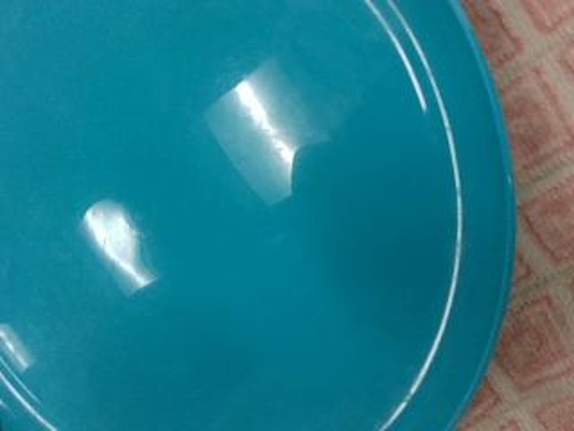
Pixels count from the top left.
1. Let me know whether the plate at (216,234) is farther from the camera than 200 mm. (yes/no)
no
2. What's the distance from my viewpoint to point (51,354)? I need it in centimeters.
That's 16.0 cm.
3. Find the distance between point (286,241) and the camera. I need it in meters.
Depth: 0.129 m.
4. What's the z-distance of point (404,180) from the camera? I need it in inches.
Somewhere near 4.6 in.
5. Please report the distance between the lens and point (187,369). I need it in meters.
It's 0.144 m away.
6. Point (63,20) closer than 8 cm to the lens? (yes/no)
no
